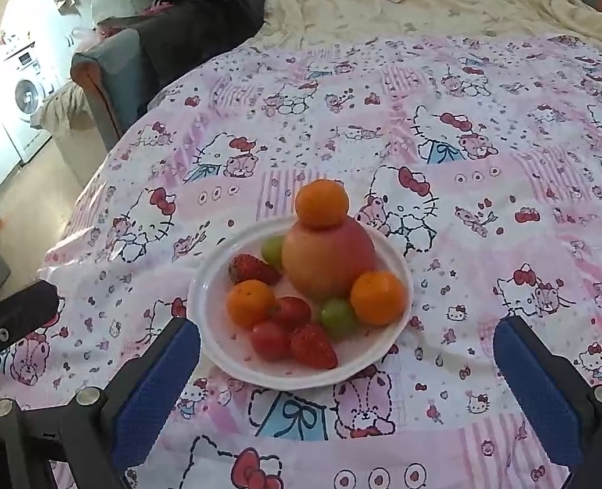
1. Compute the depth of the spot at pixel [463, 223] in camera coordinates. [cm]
33.3cm
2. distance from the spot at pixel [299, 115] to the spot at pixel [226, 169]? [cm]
17.5cm
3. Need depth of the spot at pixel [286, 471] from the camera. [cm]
20.9cm
